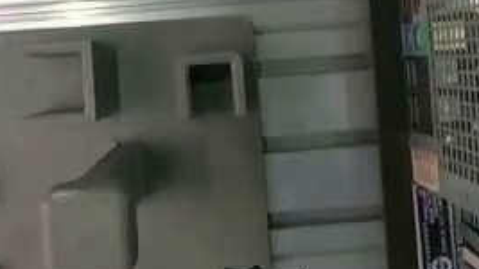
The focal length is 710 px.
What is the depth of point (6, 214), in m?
0.358
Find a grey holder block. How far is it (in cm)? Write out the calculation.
Pixel: (90, 210)
Edges: (43, 211), (135, 211)
Size in pixels = 135 − 43 = 92 px
Real size ≈ 2.9 cm
Depth = focal length × real size ÷ size in pixels = 710 × 2.9 ÷ 92 = 22.4 cm
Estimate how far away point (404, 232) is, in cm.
35.2
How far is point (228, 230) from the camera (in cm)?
36.3
